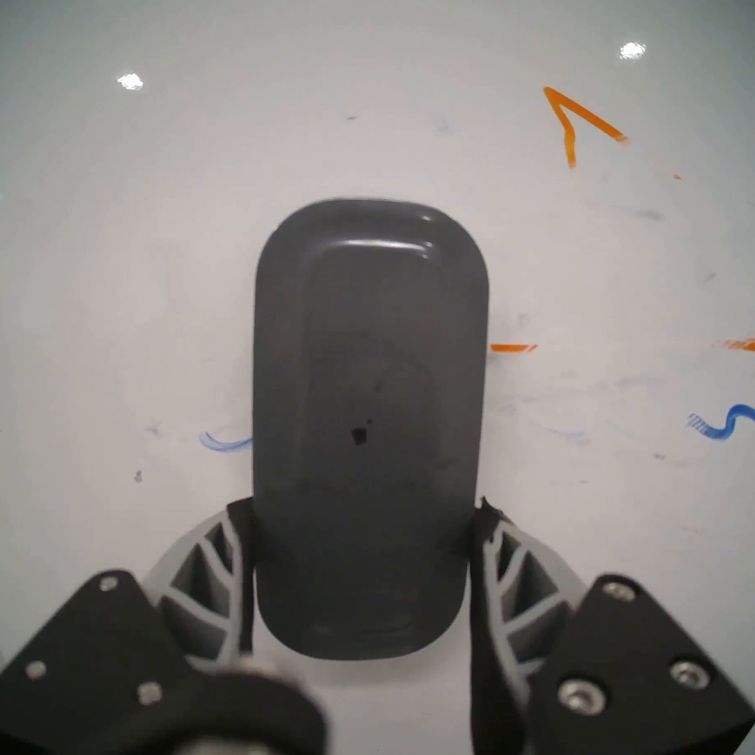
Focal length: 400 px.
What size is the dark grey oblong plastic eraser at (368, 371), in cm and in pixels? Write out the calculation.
Physical size: about 12.4 cm
Opposite edges: (360, 659), (374, 199)
Apparent size = sqrt((374 - 360)^2 + (659 - 199)^2) = 460 px
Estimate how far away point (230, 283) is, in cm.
12.6
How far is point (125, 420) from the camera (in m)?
0.135
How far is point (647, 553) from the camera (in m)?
0.123
